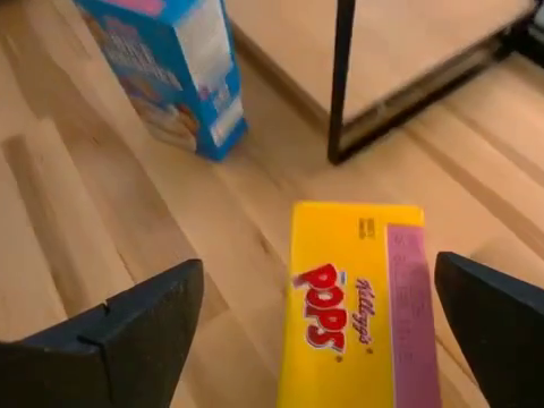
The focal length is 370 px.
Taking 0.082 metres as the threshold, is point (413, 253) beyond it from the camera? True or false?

True.

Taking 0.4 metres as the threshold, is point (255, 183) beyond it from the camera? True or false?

False.

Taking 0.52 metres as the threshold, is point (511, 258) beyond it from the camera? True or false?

False.

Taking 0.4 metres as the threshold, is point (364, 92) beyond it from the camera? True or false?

False.

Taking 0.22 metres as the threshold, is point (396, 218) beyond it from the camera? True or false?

False.

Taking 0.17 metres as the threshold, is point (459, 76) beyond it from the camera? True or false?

True.

